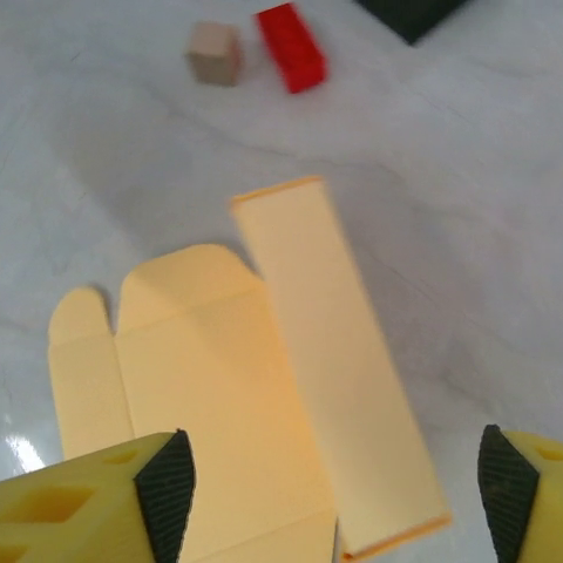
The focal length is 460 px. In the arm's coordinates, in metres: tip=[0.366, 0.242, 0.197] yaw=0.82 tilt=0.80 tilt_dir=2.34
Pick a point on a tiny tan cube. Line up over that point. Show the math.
Tiny tan cube: pixel (212, 53)
Where the gripper would land: (325, 451)
Error right in the picture ~ -0.075 m
Error up in the picture ~ 0.262 m
Picture right, in the arm's axes = (cos(yaw), sin(yaw)) = (cos(0.82), sin(0.82)) = (0.682, 0.731)
Picture up, in the arm's axes = (-sin(yaw), cos(yaw)) = (-0.731, 0.682)
Move = error right * picture right + error up * picture up = -0.075 * (0.682, 0.731) + 0.262 * (-0.731, 0.682) = (-0.243, 0.124) m
Goal = tip + move = (0.366, 0.242) + (-0.243, 0.124) = (0.123, 0.366) m
Length of the move = sqrt((-0.243)**2 + 0.124**2) = 0.273 m
Lined up already (within 0.02 m)? 0.273 >= 0.02, so no
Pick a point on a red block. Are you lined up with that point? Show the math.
Red block: pixel (291, 43)
Where the gripper would land: (325, 451)
Error right in the picture ~ -0.021 m
Error up in the picture ~ 0.277 m
Picture right, in the arm's axes = (cos(yaw), sin(yaw)) = (cos(0.82), sin(0.82)) = (0.682, 0.731)
Picture up, in the arm's axes = (-sin(yaw), cos(yaw)) = (-0.731, 0.682)
Move = error right * picture right + error up * picture up = -0.021 * (0.682, 0.731) + 0.277 * (-0.731, 0.682) = (-0.217, 0.174) m
Goal = tip + move = (0.366, 0.242) + (-0.217, 0.174) = (0.149, 0.416) m
Length of the move = sqrt((-0.217)**2 + 0.174**2) = 0.278 m
Lined up (within 0.02 m)? 0.278 >= 0.02, so no
